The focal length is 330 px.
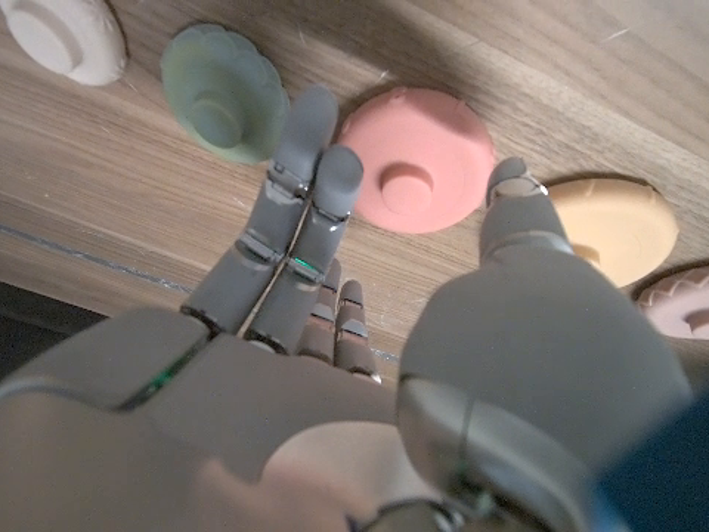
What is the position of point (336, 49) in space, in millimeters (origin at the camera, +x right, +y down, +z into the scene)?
(-8, -89, 150)

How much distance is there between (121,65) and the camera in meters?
0.166

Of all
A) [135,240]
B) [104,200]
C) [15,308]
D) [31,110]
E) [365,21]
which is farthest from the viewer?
[15,308]

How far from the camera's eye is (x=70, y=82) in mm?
193

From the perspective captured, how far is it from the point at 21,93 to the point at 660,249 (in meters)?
0.387

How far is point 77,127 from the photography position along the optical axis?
0.222 meters

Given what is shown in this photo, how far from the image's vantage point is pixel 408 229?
0.673 ft

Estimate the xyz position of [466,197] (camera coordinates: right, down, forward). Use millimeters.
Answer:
(59, -33, 178)

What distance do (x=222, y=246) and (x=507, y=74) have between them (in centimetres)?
25.5

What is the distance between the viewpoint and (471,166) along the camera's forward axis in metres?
0.163

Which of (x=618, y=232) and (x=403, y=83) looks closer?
(x=403, y=83)

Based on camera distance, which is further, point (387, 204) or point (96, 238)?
point (96, 238)

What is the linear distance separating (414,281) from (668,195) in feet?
0.533

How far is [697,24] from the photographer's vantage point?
0.396ft

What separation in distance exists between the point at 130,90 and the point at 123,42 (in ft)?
0.107

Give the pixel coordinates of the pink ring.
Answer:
(418,163)

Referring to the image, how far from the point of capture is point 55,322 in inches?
21.97

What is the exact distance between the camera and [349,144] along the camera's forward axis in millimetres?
168
